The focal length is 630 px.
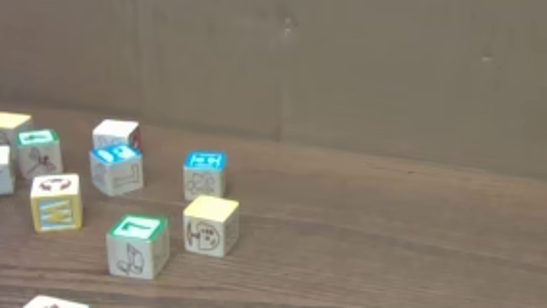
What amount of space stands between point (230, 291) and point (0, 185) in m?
0.217

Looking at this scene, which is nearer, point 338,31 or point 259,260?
point 259,260

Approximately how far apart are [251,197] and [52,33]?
11.76 inches

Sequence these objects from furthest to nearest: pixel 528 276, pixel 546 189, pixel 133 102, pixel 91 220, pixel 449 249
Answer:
pixel 133 102
pixel 546 189
pixel 91 220
pixel 449 249
pixel 528 276

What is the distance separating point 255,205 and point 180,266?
0.332ft

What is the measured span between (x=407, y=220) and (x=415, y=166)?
11.3cm

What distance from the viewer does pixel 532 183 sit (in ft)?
1.917

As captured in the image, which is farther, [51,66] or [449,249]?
[51,66]

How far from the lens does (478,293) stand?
0.420m

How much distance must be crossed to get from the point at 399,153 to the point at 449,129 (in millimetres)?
57

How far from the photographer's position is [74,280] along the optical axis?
43.6cm

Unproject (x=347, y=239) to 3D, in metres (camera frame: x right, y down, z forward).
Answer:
(0.059, 0.067, 0.484)

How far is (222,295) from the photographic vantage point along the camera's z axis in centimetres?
42.0

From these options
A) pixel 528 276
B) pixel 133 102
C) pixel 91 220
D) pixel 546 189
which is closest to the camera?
pixel 528 276

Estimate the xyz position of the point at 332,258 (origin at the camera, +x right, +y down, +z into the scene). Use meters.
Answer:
(0.044, 0.077, 0.459)

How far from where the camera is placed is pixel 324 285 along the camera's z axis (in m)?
0.428

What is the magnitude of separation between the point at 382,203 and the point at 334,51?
164 millimetres

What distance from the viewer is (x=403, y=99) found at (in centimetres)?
60.9

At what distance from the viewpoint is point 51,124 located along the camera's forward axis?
683mm

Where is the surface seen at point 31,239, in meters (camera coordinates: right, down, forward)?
(-0.166, 0.061, 0.480)

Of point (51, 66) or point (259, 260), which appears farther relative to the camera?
point (51, 66)

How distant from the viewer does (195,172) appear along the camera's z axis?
1.719 feet

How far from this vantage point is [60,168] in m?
0.566
